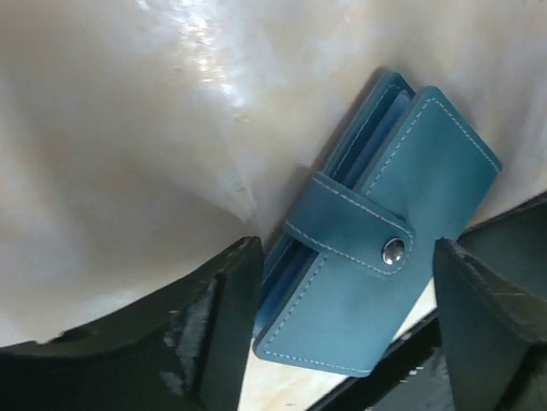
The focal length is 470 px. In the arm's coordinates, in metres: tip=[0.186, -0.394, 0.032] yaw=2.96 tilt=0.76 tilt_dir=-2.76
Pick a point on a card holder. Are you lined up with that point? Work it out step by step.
Card holder: pixel (393, 195)
Going straight down, the gripper lands at: (335, 246)
Gap right in the picture ~ 0.023 m
Gap up in the picture ~ 0.011 m
Picture right, in the arm's axes = (cos(yaw), sin(yaw)) = (cos(2.96), sin(2.96)) = (-0.984, 0.181)
Picture up, in the arm's axes = (-sin(yaw), cos(yaw)) = (-0.181, -0.984)
Move = gap right * picture right + gap up * picture up = 0.023 * (-0.984, 0.181) + 0.011 * (-0.181, -0.984) = (-0.025, -0.007) m
Target = tip + move = (0.186, -0.394) + (-0.025, -0.007) = (0.161, -0.401) m
Length of the move = sqrt((-0.025)**2 + (-0.007)**2) = 0.026 m
Lined up (within 0.02 m)? 0.026 >= 0.02, so no
